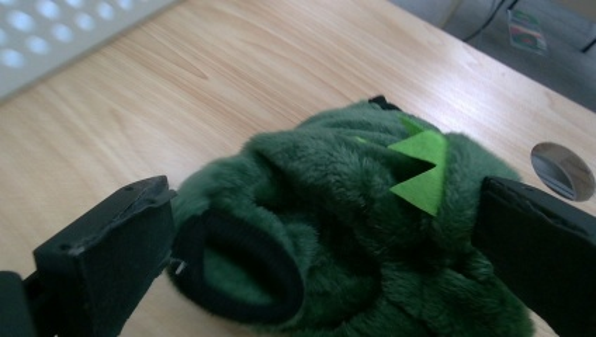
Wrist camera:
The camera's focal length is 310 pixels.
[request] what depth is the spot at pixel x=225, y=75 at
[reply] Approximately 21.2 cm.
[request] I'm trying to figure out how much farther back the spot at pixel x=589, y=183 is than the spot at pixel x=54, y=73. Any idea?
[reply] Approximately 2.9 cm.
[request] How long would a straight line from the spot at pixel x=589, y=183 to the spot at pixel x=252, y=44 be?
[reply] Approximately 26.7 cm.
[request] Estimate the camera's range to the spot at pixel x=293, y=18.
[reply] Approximately 25.3 cm.
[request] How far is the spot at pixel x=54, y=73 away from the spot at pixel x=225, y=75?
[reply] Approximately 10.5 cm.
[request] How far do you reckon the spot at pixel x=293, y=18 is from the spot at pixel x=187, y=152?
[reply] Approximately 14.9 cm.
